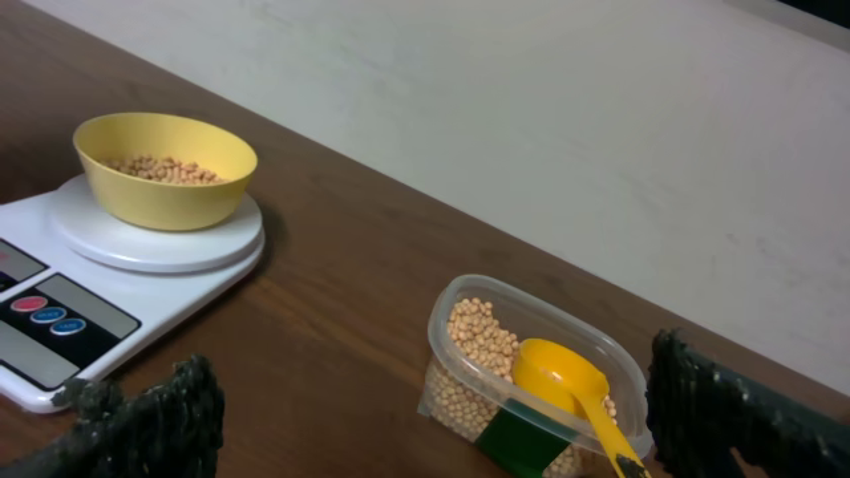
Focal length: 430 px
Lining my fingers up with the bowl at pixel [164, 206] takes a sideways move of 17 centimeters left.
From the end effector fingertips to the scoop at pixel [555, 376] it is 22 centimeters.
To line up with the container at pixel [529, 318], the gripper must shift right.
Horizontally, the scale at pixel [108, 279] is offset from the gripper to the left.
The fingertips would come level with the scale after a forward move of 17 centimeters.
The bowl at pixel [164, 206] appears at a camera distance of 29 centimeters.
The approach-axis offset between the TCP and the container at pixel [529, 318] is 22 centimeters.
